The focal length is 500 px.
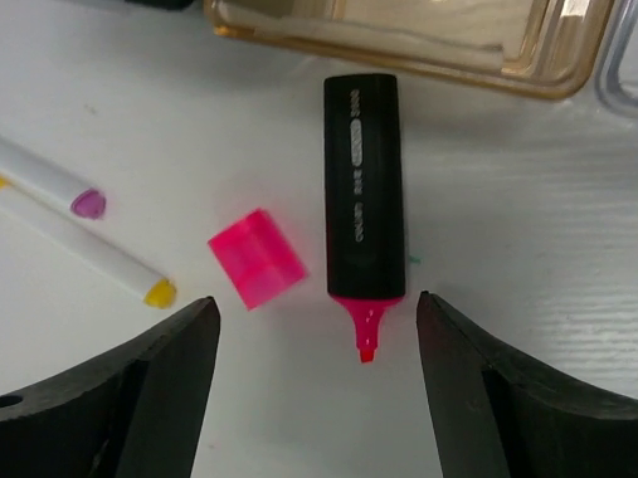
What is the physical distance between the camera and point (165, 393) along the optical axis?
10.4 centimetres

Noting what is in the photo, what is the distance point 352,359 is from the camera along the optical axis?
0.632 feet

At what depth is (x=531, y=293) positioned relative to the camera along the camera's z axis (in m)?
0.165

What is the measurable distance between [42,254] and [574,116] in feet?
0.735

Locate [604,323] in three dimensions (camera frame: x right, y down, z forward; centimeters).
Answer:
(9.5, 2.8, 16.0)

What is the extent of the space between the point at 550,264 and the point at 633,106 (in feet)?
0.176

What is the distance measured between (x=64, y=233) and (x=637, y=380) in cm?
22.6

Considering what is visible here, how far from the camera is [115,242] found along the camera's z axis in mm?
214

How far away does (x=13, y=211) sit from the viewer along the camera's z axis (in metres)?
0.218

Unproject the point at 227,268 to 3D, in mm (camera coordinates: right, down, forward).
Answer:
(-34, 11, 187)

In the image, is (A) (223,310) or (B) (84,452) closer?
(B) (84,452)

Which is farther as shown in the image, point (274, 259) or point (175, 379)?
point (274, 259)

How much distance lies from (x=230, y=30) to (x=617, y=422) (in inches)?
3.96

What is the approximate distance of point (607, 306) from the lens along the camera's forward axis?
0.521ft

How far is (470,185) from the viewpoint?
0.163 meters

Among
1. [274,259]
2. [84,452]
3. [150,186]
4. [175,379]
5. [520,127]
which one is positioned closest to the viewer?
[84,452]

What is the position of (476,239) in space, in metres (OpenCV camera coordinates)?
(0.053, 0.000, 0.167)

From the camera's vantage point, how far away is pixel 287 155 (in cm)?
18.1

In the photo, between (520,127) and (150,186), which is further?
(150,186)

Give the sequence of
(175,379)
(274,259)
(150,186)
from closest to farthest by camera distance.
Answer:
(175,379) < (274,259) < (150,186)

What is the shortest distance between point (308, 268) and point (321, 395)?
5.4cm

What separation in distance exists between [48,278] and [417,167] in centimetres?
17.6

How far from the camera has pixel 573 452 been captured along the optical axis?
52 mm
